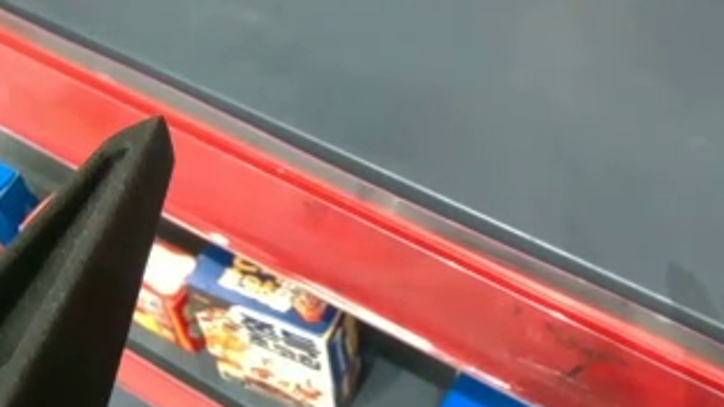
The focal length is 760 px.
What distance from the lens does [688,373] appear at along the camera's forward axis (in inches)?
9.27

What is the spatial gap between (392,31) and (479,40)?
35 mm

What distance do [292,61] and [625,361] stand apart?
0.160 meters

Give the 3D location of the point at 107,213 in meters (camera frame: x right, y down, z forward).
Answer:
(-0.033, 0.001, 0.101)

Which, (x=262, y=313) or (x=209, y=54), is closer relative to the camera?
(x=209, y=54)

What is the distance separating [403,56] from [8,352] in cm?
22.2

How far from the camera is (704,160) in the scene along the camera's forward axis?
263 mm

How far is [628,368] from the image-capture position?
24.6 cm

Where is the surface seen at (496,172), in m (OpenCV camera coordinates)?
(0.046, -0.011, 0.260)

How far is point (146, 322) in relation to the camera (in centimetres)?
65.0

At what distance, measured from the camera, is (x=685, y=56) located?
292 mm

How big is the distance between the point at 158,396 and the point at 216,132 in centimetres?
44.8

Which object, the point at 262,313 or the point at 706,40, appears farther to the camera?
the point at 262,313

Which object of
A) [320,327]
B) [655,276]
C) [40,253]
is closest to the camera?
[40,253]

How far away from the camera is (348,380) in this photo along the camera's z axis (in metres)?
0.572

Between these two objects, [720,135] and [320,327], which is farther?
[320,327]

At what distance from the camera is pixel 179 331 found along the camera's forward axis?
617 mm

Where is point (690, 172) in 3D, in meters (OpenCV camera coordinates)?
(0.116, -0.011, 0.261)

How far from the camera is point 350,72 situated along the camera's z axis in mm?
282

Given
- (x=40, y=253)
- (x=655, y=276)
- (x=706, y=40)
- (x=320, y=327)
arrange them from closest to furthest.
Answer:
(x=40, y=253) < (x=655, y=276) < (x=706, y=40) < (x=320, y=327)

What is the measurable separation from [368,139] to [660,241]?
10.5 cm

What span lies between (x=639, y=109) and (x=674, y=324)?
8.5cm

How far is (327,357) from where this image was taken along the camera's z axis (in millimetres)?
509
